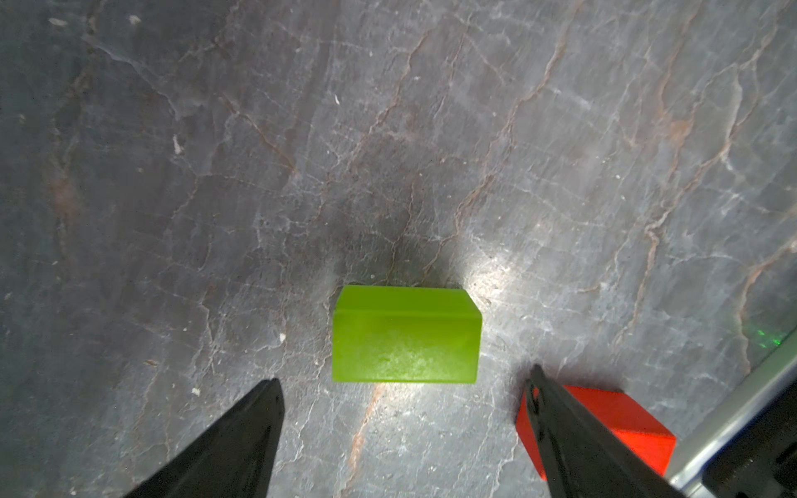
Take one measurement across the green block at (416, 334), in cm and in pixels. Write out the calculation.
Physical size ~ 5.9 cm
Edges: (333, 333), (480, 336)
Size in pixels = sqrt((480 - 333)**2 + (336 - 333)**2) = 147 px
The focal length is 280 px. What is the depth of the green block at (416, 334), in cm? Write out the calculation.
Distance = focal length * physical size / size in pixels = 280 * 5.9 / 147 = 11.2 cm
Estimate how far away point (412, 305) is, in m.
0.116
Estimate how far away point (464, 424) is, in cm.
15.3
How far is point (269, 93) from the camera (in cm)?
12.0
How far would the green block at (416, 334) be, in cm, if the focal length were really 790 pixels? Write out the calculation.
Distance = focal length * physical size / size in pixels = 790 * 5.9 / 147 = 31.7 cm
